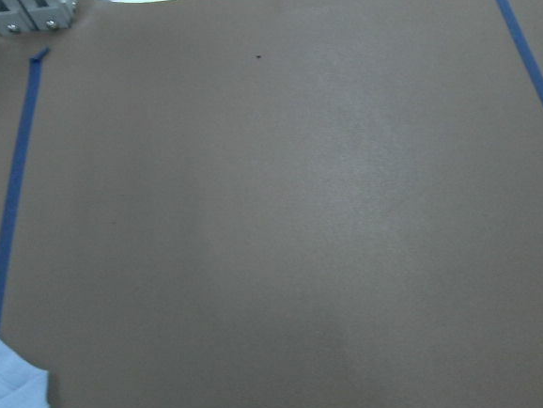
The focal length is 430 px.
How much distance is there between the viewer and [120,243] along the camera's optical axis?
11.49 inches

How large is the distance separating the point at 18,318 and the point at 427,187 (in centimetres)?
28.0

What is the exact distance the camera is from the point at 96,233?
0.970 ft

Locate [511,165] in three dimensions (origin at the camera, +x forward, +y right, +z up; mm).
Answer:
(304, 169, 27)

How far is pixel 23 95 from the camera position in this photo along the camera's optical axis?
1.149ft

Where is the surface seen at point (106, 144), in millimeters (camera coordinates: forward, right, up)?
(327, -124, 45)

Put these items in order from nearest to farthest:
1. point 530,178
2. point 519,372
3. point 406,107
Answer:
point 519,372
point 530,178
point 406,107

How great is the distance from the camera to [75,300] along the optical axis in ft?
0.91

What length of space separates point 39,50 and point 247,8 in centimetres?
18.1

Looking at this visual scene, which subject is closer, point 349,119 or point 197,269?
point 197,269

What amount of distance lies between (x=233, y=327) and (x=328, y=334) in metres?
0.06

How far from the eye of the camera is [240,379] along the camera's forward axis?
0.25m

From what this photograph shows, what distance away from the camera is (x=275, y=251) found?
0.933 feet

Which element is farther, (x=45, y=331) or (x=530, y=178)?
(x=530, y=178)

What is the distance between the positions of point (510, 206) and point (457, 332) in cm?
9.6

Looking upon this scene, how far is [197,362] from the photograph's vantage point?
25.7 cm

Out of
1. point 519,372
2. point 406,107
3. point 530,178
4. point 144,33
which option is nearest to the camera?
point 519,372

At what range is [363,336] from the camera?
259 millimetres

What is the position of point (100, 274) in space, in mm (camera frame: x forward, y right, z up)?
(283, -111, -45)

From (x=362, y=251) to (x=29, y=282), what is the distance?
216 mm

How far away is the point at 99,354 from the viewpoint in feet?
0.86

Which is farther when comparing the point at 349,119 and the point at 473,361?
the point at 349,119

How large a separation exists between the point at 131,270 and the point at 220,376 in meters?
0.09
